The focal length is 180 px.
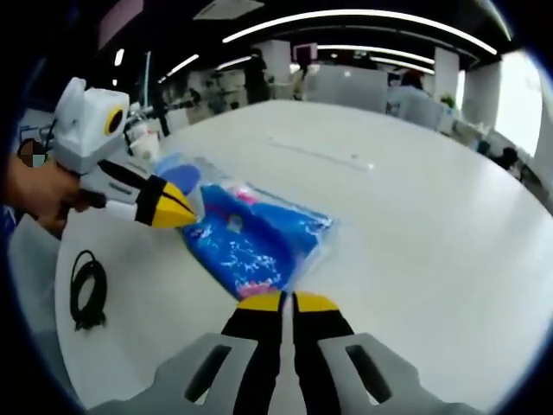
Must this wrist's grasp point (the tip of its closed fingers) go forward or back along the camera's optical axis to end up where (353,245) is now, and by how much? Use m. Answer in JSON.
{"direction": "forward", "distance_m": 0.039}

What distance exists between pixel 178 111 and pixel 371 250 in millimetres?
2134

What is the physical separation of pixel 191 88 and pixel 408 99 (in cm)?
498.1

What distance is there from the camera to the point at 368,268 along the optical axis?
5.74 inches

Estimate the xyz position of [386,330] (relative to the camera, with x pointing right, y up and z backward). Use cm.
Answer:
(7.8, -9.2, -10.1)

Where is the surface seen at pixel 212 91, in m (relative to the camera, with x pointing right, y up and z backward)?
(-1.947, 3.214, -3.902)

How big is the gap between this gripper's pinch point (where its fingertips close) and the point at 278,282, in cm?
1.6

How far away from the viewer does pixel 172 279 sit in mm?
146

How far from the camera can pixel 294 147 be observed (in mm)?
353

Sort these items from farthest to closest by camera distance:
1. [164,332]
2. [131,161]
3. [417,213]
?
[417,213], [131,161], [164,332]

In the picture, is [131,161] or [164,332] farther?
[131,161]

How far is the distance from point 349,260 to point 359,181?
14.0 centimetres

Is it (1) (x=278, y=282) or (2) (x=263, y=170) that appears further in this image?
(2) (x=263, y=170)

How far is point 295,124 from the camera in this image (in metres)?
0.491

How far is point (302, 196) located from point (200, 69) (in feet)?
17.684

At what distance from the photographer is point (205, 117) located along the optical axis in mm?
3901

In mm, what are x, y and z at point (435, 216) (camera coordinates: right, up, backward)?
(202, -8, -183)

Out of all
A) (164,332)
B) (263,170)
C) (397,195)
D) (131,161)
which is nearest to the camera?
(164,332)

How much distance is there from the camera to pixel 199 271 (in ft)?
0.504

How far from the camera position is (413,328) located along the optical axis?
0.313ft

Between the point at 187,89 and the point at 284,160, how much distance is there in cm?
525.5

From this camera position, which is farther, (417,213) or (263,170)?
(263,170)

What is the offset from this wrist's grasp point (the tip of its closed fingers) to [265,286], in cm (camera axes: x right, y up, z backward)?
(-2.6, -0.4, -0.6)

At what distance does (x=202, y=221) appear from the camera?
179mm

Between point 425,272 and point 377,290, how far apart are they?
59 millimetres

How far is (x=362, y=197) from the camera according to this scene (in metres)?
0.221

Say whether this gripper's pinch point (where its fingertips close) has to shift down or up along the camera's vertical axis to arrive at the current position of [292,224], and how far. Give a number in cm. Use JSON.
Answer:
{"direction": "up", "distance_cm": 4.4}
